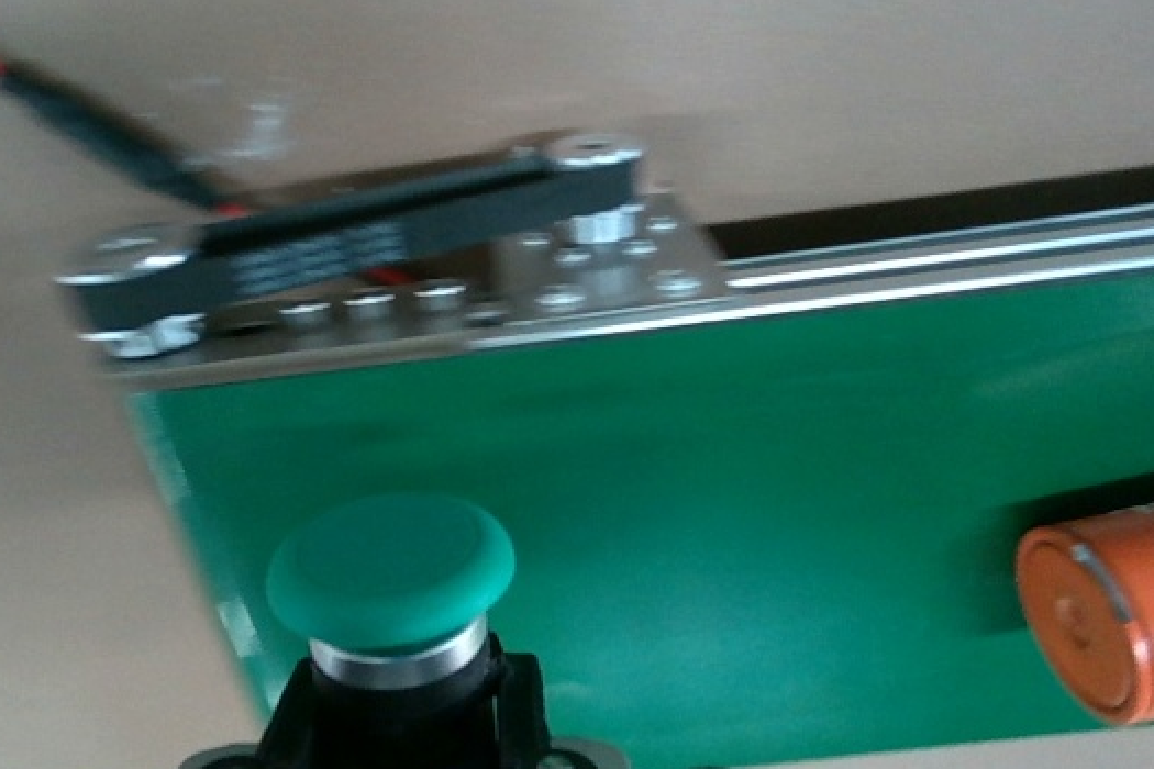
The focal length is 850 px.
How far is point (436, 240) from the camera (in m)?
0.182
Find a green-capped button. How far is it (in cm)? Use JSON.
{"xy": [387, 572], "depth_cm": 13.5}
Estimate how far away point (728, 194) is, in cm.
22.9
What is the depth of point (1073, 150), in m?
0.225
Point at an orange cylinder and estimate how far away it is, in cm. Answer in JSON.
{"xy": [1091, 576], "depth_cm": 18.3}
